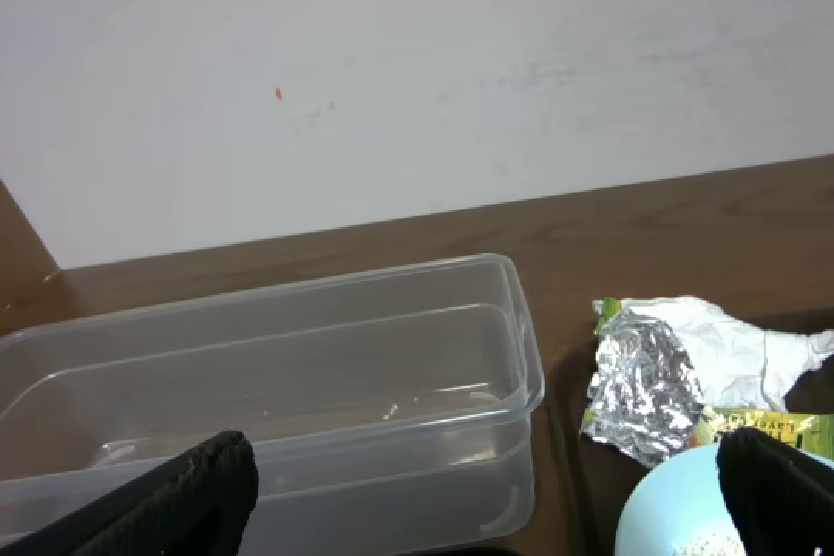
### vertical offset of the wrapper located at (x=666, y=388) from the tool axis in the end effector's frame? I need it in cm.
down 11.3 cm

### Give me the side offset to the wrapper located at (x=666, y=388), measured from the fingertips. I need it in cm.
right 10.5 cm

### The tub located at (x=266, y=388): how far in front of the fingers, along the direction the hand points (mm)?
205 mm

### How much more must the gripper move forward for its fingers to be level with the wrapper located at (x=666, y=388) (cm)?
16.2 cm

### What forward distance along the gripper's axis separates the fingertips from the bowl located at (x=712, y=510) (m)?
0.086 m

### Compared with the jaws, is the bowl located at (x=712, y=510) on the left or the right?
right

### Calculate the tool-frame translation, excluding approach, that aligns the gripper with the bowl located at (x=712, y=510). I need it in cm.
right 10.4 cm / down 12.2 cm

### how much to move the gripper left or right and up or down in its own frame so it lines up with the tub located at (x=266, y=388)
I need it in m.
left 0.151 m / down 0.147 m

